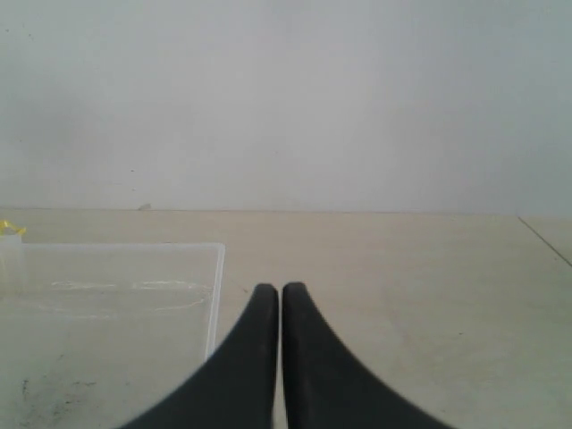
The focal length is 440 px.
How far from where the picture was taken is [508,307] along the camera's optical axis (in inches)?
18.86

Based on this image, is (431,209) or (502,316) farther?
(431,209)

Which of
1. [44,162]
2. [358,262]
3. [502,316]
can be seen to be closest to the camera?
[502,316]

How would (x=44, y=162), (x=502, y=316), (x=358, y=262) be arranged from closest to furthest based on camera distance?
(x=502, y=316), (x=358, y=262), (x=44, y=162)

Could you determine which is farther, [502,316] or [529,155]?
[529,155]

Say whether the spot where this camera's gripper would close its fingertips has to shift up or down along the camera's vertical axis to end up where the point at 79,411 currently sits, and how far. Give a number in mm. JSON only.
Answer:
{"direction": "down", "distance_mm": 135}

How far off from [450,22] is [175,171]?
16.70 inches

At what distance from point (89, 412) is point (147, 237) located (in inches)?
11.51

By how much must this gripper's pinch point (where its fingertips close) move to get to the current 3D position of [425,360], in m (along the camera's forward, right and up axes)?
(0.282, 0.128, -0.117)

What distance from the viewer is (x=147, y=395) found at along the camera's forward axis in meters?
0.360

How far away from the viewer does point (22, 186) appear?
674mm

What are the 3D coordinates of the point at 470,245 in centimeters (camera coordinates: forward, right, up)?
(60.6, 25.4, -6.8)

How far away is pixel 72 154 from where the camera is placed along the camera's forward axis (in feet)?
2.127

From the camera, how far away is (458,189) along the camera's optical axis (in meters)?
0.667

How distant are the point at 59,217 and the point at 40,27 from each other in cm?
26.7

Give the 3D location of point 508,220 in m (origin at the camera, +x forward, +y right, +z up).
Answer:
(0.680, 0.343, -0.038)

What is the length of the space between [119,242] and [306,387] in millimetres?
568

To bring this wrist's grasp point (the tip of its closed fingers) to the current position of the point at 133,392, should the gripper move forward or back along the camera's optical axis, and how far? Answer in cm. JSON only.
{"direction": "forward", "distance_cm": 24.3}

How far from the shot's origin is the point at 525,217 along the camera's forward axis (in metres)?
0.689

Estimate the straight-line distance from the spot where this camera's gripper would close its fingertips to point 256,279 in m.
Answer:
0.404

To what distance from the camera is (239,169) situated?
654 mm

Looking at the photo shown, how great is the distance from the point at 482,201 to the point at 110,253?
53.1 centimetres

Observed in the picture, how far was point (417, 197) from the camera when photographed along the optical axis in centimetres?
67.5

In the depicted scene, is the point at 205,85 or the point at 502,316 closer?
the point at 502,316

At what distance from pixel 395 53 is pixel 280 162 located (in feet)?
0.706

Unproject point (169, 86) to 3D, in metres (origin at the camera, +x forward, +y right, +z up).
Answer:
(0.600, -0.157, 0.149)

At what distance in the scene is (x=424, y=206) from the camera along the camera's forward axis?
2.237 feet
